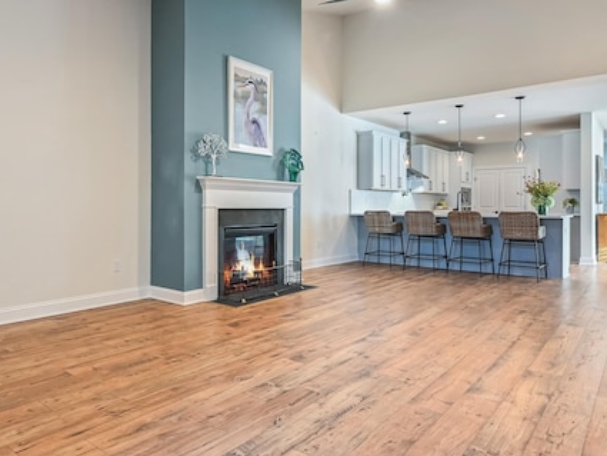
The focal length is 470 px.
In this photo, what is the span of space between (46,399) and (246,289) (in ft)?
9.62

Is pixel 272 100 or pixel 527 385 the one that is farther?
pixel 272 100

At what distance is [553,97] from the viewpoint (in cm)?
703

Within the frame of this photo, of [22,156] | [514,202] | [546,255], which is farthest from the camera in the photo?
[514,202]

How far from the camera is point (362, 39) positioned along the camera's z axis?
759cm

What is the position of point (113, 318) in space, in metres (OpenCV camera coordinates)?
(-1.72, 0.81, 4.19)

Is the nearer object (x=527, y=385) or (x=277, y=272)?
(x=527, y=385)

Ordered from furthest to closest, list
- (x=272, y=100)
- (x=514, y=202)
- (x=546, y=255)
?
(x=514, y=202)
(x=546, y=255)
(x=272, y=100)

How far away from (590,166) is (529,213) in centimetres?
279

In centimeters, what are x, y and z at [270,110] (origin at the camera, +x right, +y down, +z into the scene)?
(-40, -141, 552)

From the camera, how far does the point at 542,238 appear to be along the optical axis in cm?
662

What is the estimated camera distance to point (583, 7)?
18.7 ft

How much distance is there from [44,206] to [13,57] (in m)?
1.35

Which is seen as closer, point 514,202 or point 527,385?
point 527,385

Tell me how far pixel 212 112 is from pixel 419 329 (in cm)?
299

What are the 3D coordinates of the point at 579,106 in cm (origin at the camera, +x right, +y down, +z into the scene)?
(444, -198, 767)

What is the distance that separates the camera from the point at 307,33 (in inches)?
283

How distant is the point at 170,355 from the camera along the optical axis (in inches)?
126

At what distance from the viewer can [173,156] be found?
4.78 metres

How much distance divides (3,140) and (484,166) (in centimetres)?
1112

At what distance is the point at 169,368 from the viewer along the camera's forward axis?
116 inches

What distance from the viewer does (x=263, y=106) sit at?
5.43 metres

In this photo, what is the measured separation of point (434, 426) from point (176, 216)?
337 cm
